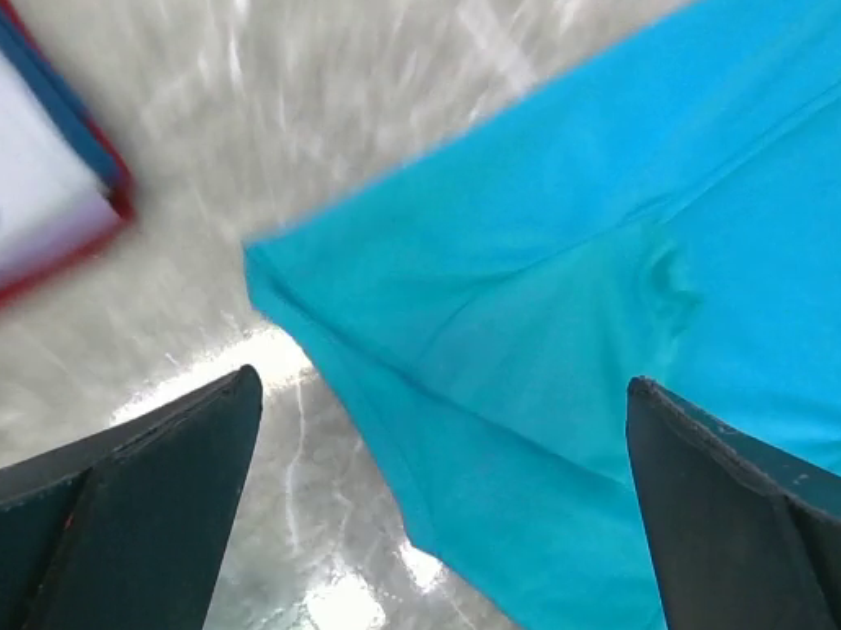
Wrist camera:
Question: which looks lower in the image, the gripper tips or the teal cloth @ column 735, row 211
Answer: In the image, the gripper tips appear lower than the teal cloth @ column 735, row 211.

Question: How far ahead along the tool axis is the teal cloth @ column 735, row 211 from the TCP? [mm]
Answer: It's 225 mm.

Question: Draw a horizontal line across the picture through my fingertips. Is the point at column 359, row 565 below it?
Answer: Yes.

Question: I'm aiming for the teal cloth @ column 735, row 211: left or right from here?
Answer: Right, as far as I can tell.

